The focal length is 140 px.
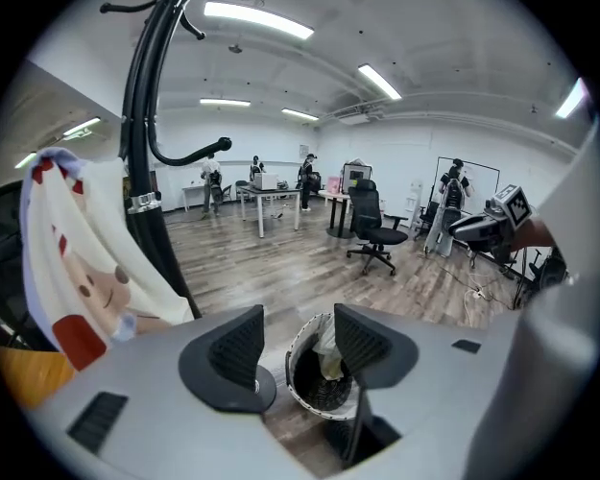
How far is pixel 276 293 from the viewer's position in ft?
4.167

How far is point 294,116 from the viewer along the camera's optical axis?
4.127 meters

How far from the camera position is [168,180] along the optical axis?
10.596 ft

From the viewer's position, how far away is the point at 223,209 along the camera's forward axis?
152.69 inches

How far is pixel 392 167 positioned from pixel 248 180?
4533 millimetres

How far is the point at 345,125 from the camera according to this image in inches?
165.28

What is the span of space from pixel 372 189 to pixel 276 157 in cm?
417.1

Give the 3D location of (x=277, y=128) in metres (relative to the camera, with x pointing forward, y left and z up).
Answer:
(4.332, 0.768, 3.982)

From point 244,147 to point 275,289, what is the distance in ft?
15.531

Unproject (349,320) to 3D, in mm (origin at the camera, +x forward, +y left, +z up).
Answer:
(83, -32, -51)

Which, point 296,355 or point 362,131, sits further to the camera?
point 362,131

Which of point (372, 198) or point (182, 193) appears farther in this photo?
point (182, 193)

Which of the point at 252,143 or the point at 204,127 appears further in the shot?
the point at 252,143

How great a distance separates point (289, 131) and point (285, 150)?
0.757 m

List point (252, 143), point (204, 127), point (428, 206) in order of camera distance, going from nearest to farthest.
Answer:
point (428, 206) < point (204, 127) < point (252, 143)

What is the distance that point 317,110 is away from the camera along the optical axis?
3.777 meters

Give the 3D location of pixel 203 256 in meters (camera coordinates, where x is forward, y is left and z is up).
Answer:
(1.694, 1.284, -0.226)

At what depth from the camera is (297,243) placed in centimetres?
219.3

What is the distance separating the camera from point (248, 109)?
3396 mm

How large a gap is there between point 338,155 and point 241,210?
3.933 metres

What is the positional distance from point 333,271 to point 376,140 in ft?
14.000

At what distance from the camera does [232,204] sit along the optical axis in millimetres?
4448

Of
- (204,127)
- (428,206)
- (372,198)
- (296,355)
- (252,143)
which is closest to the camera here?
(296,355)
